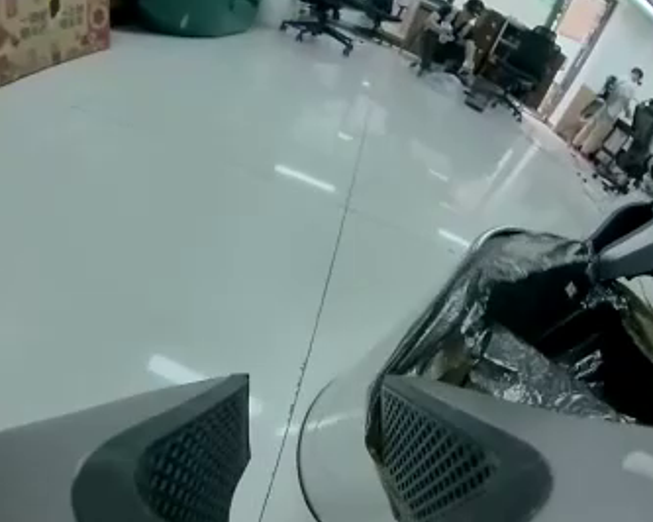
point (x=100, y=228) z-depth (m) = 0.424
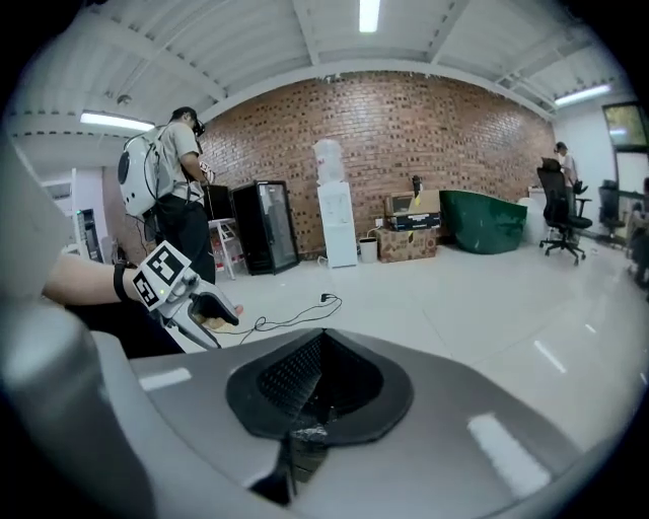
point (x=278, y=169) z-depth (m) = 1.806
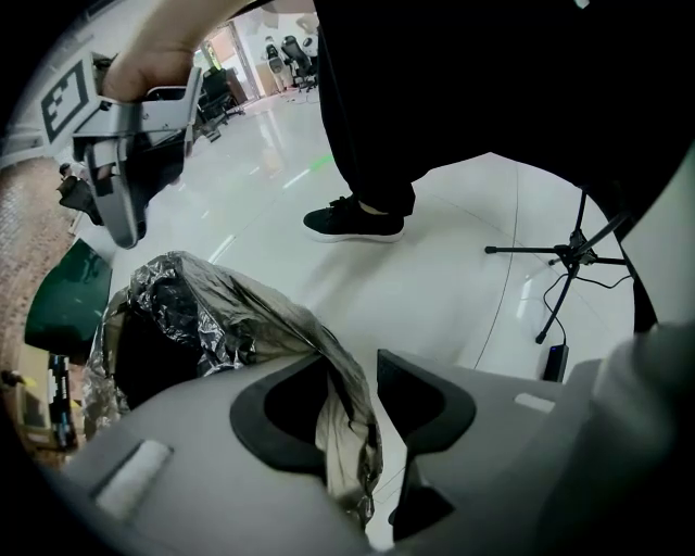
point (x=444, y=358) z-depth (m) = 0.303
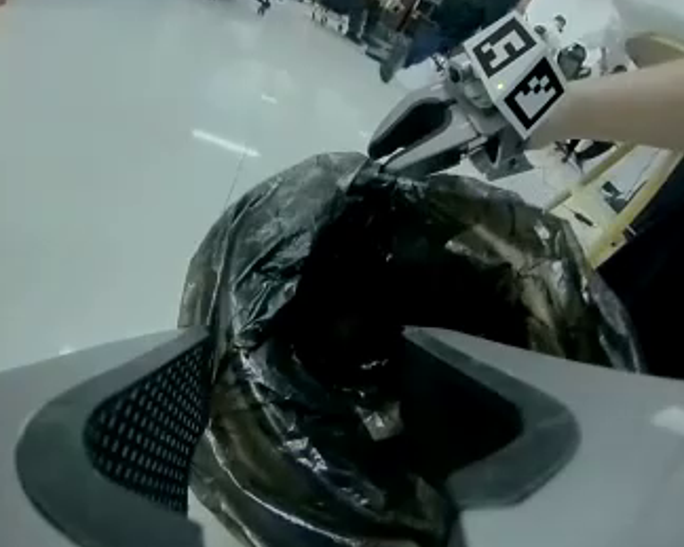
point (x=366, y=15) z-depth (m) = 2.417
